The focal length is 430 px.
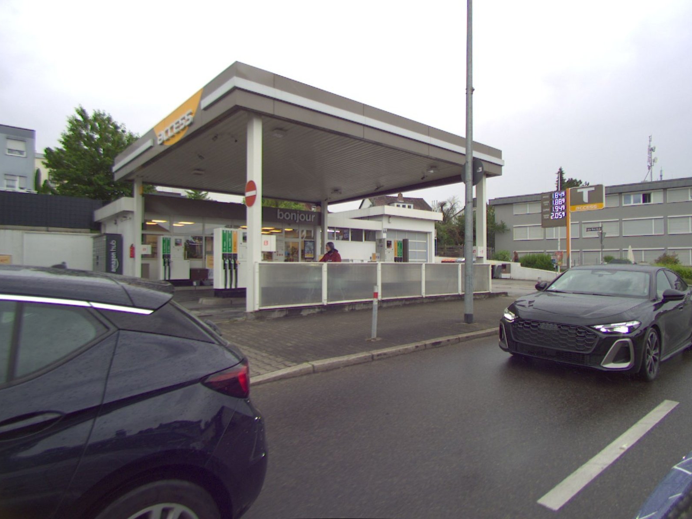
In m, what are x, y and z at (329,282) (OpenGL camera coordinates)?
(-0.40, -0.54, -10.60)

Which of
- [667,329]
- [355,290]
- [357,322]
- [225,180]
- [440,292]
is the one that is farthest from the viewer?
[225,180]

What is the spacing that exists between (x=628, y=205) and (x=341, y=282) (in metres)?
48.5

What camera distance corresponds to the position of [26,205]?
19.2 meters

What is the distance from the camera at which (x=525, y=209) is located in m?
54.7

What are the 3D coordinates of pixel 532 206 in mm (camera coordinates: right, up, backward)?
(23484, 6460, -54146)

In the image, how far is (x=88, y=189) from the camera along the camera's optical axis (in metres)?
23.3

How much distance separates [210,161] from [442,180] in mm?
9097

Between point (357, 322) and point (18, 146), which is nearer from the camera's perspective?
point (357, 322)

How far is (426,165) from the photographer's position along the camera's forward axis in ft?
51.4

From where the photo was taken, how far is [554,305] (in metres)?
5.69

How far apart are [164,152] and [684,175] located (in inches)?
2027

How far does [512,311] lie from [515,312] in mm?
118

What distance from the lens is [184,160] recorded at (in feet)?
47.2

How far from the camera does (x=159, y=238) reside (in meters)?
17.3

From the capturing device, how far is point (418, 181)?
18317 mm

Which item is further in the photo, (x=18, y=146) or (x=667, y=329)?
(x=18, y=146)

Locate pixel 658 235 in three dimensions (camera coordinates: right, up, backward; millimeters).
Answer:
(33078, 2383, -45709)

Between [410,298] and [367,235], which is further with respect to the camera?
[367,235]

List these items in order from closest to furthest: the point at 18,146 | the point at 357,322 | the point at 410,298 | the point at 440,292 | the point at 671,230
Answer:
the point at 357,322 < the point at 410,298 < the point at 440,292 < the point at 18,146 < the point at 671,230

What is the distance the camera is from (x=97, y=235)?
18.1m

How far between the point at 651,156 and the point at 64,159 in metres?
57.3

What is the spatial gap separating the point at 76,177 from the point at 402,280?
2108 cm
